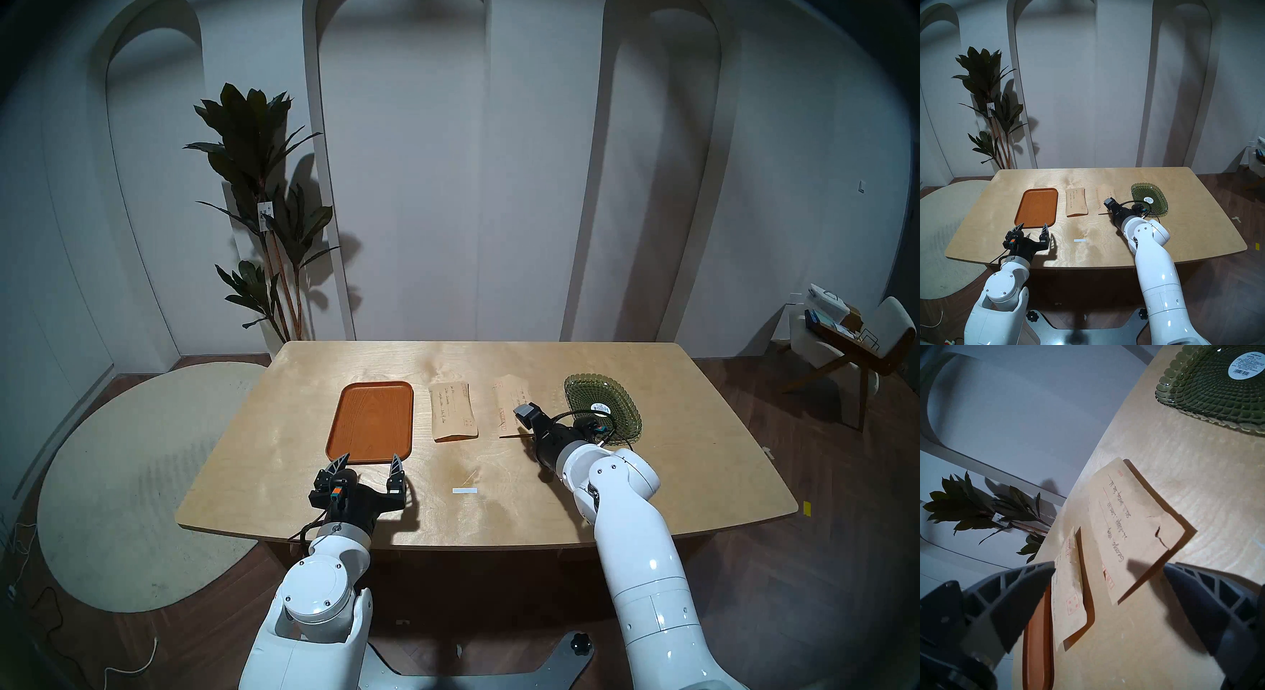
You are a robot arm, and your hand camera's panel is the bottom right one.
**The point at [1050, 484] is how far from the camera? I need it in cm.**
Depth: 166.0cm.

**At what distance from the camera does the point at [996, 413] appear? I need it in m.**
Close to 1.243m.

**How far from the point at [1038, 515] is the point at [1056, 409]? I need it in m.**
Roughly 0.885m in a straight line.

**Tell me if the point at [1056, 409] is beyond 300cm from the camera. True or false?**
False

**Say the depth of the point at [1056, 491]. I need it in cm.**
The point at [1056, 491] sits about 170.1cm away.

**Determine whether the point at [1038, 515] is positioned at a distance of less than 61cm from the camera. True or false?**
False

